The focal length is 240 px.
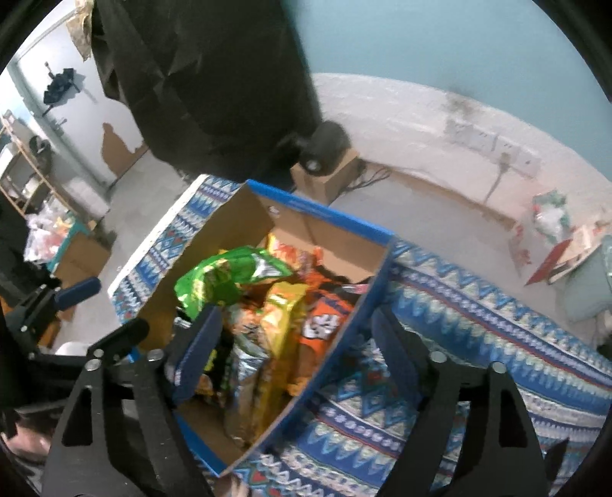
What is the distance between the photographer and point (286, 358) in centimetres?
22.4

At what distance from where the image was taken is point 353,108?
29.64 inches

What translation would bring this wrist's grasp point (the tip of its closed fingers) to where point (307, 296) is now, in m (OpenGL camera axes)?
(0.012, -0.018, -0.132)

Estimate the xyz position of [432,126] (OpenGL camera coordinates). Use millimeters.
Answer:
(447, 396, -604)

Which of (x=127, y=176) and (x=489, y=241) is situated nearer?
(x=489, y=241)

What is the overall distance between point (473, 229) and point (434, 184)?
0.770 ft

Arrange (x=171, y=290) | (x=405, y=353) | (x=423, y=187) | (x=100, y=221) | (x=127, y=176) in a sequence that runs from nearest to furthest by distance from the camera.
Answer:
(x=405, y=353), (x=171, y=290), (x=423, y=187), (x=100, y=221), (x=127, y=176)

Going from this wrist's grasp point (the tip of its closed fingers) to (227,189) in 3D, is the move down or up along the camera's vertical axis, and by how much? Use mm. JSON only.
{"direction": "up", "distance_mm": 167}

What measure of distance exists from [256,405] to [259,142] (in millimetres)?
740

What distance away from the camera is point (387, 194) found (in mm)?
858

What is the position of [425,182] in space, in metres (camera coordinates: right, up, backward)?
(0.513, 0.258, -0.813)

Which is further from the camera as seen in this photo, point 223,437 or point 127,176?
point 127,176

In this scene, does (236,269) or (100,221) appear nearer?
(236,269)

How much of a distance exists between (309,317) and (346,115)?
827mm

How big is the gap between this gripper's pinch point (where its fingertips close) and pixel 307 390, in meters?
0.12

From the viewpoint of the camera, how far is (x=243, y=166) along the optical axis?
73.8cm

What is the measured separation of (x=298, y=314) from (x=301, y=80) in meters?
0.82

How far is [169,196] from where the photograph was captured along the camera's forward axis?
130.7cm

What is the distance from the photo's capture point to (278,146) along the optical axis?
31.46 inches

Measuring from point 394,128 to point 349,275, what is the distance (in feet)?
2.18

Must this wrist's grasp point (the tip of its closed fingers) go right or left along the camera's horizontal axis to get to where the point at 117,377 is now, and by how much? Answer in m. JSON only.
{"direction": "left", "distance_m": 0.068}

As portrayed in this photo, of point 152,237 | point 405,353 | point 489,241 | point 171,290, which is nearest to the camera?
point 405,353

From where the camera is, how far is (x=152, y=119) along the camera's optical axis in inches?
21.45

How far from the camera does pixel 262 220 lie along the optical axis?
1.289 feet

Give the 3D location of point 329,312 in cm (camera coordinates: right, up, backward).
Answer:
(3.5, -6.8, -24.1)

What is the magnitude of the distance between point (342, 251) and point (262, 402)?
0.22 metres

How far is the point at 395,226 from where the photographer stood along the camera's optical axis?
0.78 m
